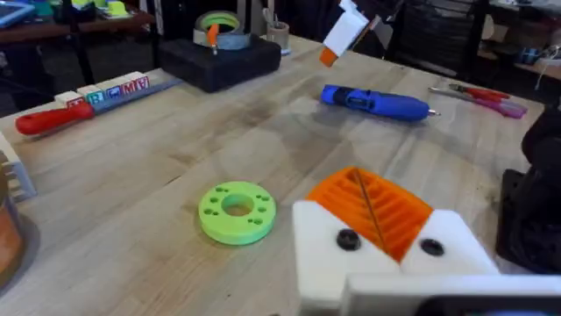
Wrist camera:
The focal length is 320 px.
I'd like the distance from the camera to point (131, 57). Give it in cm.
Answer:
about 288.8 cm
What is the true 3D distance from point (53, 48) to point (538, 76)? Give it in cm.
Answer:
about 364.3 cm
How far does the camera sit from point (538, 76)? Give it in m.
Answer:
about 1.562 m
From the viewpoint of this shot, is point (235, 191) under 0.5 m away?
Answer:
yes
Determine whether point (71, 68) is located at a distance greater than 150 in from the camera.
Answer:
no
